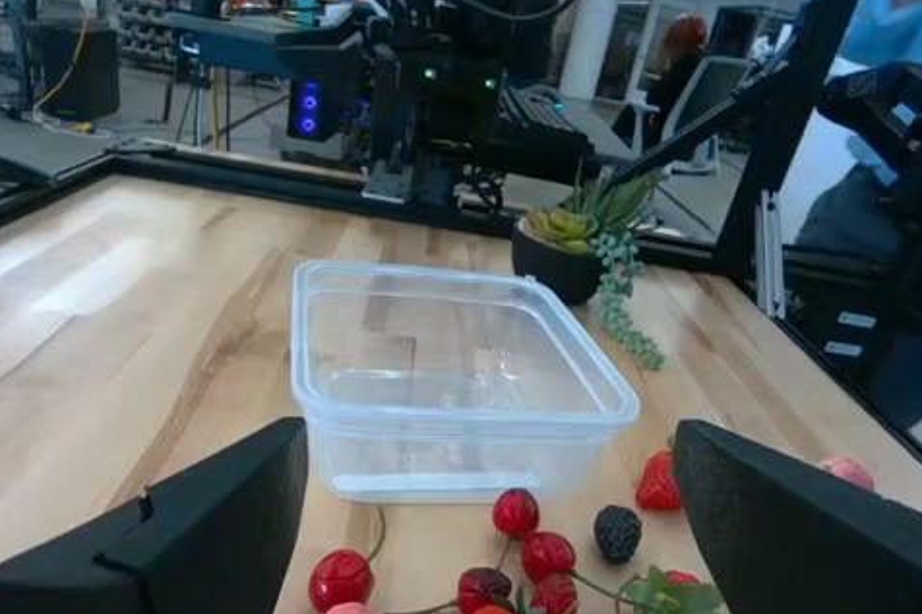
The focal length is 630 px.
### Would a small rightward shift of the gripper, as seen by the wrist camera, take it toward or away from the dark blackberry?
toward

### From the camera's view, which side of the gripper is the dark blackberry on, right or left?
right

